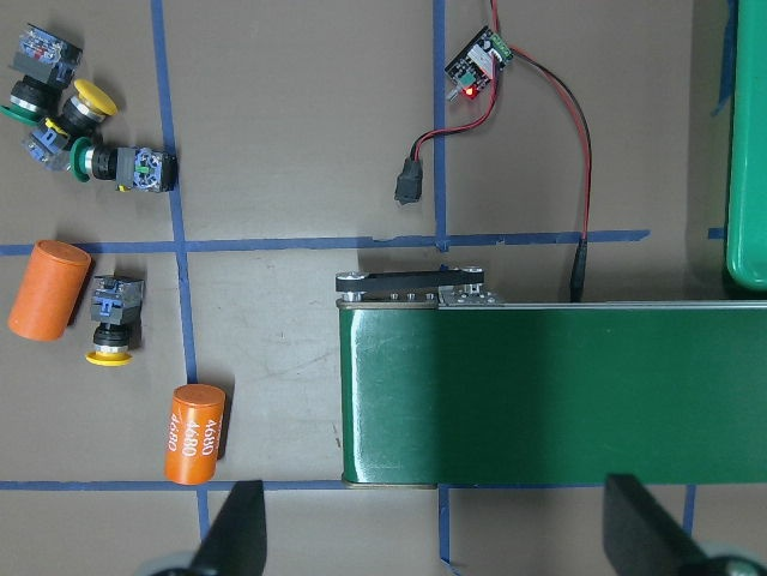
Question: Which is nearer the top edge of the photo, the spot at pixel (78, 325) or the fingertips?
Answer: the spot at pixel (78, 325)

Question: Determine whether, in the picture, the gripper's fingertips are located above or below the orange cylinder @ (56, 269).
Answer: below

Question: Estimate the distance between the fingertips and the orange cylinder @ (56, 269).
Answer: 44.5 cm

